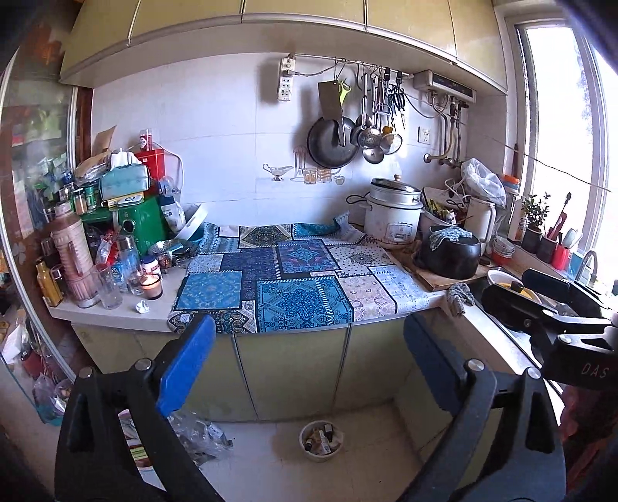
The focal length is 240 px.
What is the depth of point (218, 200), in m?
0.982
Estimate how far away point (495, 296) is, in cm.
10.6
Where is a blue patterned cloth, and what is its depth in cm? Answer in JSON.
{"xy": [314, 302], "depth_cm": 65.0}
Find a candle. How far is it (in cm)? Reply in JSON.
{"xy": [151, 281], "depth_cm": 58.8}
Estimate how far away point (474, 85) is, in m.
0.739
